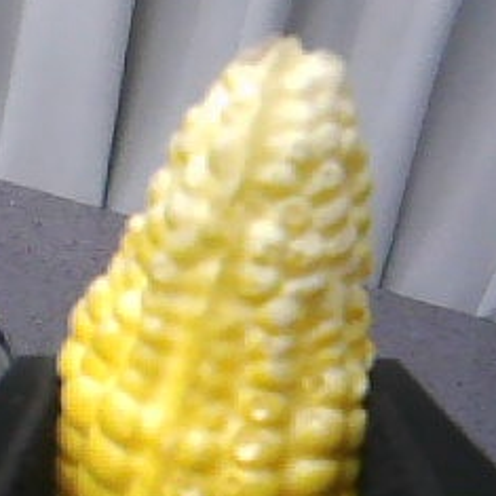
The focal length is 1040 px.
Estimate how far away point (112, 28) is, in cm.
81.7
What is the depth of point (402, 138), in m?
0.810
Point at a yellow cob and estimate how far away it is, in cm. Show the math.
Position in the image: (218, 349)
Edge pixels: (60, 370), (366, 386)
Span in the image = sqrt((366 - 60)**2 + (386 - 370)**2) = 306 px
Actual span ~ 3.2 cm
Depth = focal length * actual span / span in the image = 1040 * 3.2 / 306 = 10.9 cm
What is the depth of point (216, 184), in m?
0.104
